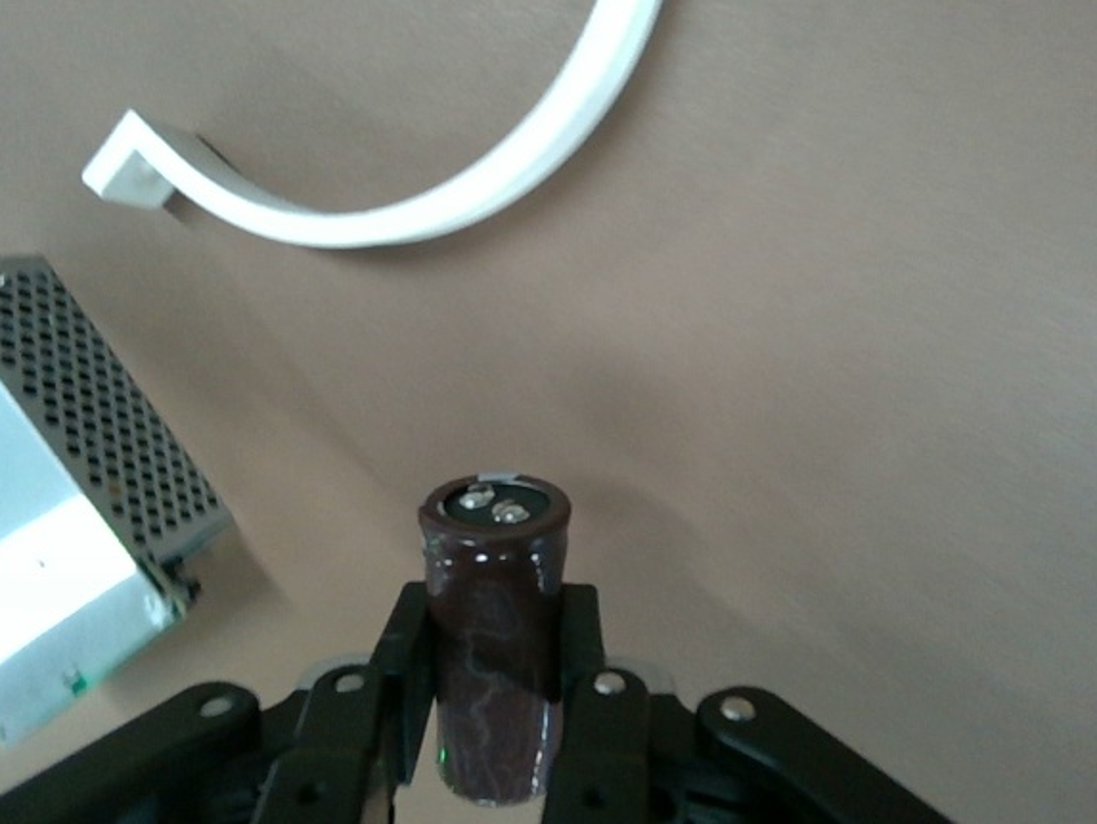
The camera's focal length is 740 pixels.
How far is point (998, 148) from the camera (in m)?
0.157
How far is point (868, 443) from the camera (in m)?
0.177
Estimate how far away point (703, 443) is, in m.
0.188
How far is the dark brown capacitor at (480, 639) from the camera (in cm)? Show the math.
Actual span ~ 2.3 cm
Edge pixels: (437, 639), (556, 639)
Span in pixels = 556 - 437 = 119 px
Distance = focal length * actual span / span in pixels = 740 * 2.3 / 119 = 14.3 cm
